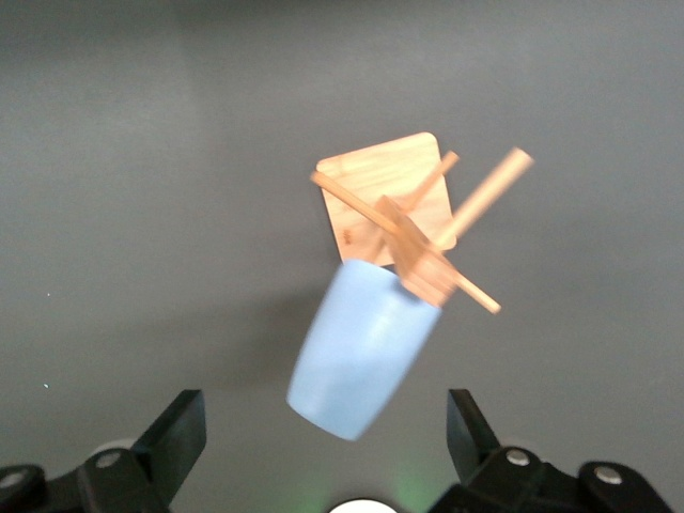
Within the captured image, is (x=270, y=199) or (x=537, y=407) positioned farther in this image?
(x=537, y=407)

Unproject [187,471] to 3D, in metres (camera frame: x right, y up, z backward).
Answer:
(-0.051, -0.070, -0.134)

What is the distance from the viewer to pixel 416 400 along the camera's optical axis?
636 millimetres

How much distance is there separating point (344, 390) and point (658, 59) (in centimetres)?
58.2

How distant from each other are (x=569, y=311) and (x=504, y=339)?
10.0 cm

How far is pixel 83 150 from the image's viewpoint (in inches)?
21.76

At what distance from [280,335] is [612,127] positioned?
0.537 metres

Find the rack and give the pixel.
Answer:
(395, 208)

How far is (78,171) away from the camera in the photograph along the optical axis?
559mm

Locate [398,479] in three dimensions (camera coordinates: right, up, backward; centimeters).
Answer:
(8.6, -36.1, -67.0)

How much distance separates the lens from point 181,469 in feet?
0.431

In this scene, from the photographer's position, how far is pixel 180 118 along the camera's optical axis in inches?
21.32

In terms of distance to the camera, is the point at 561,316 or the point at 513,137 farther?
the point at 561,316

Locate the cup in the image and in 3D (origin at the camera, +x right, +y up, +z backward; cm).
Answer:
(366, 348), at (1.3, -5.7, -26.0)

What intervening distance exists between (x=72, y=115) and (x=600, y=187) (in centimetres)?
71.5

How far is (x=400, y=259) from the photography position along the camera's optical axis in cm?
27.4

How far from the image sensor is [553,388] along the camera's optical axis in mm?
630

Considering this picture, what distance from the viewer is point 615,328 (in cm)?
60.6

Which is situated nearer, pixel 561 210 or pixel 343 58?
pixel 343 58
